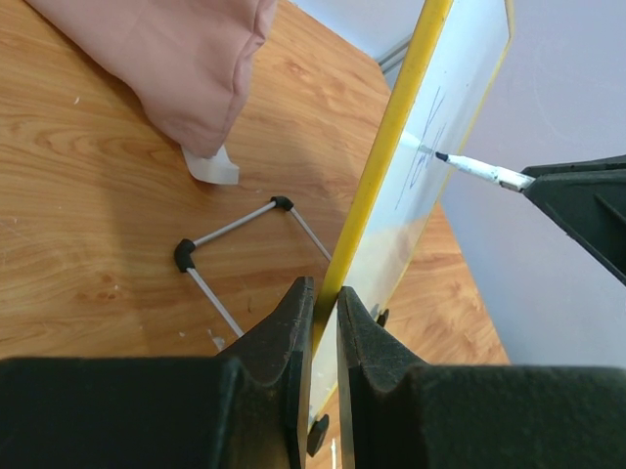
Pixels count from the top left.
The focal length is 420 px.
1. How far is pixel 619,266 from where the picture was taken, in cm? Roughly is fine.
~22 cm
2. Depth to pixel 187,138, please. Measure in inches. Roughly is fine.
~13 in
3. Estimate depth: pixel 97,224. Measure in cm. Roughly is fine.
~27 cm
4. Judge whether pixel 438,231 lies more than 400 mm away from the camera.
yes
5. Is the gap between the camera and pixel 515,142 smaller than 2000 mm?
yes
